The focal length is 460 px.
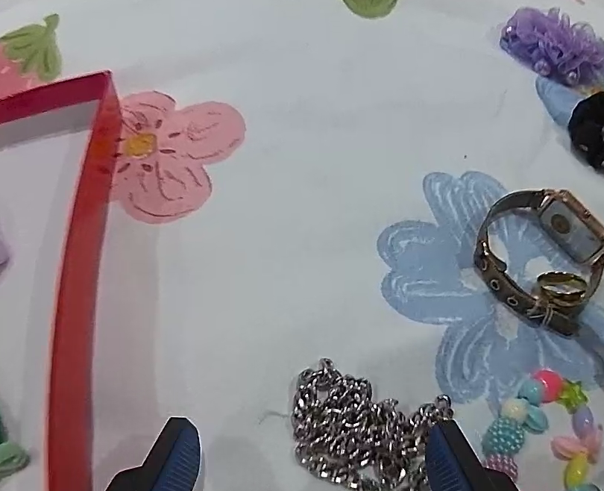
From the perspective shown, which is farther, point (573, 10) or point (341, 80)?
point (573, 10)

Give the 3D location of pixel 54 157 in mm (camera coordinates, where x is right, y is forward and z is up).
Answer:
(-114, 190, 44)

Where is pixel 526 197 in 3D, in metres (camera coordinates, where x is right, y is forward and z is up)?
(0.099, 0.189, 0.024)

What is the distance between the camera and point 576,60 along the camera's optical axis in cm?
25.9

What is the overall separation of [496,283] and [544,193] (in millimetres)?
53

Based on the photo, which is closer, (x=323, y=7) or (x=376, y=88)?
(x=376, y=88)

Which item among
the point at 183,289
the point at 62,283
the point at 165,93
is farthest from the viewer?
the point at 165,93

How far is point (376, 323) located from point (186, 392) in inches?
2.68

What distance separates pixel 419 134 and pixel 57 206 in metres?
0.165

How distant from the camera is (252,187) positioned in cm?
18.5

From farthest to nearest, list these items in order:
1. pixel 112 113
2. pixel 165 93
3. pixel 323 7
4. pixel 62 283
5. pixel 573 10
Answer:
pixel 573 10
pixel 323 7
pixel 165 93
pixel 112 113
pixel 62 283

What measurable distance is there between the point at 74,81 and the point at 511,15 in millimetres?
320

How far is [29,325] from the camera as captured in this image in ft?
0.472

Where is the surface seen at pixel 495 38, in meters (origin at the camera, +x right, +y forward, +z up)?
(0.134, 0.285, 0.152)

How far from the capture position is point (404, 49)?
250 millimetres

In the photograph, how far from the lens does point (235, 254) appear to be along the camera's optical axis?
0.548ft

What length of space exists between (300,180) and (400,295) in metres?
0.062

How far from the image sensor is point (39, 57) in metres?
0.222

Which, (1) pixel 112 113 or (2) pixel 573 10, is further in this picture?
(2) pixel 573 10

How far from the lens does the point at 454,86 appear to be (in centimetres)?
23.7

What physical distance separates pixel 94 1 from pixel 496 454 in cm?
32.6

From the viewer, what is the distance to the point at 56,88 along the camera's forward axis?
0.606ft

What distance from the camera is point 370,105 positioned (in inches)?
8.58
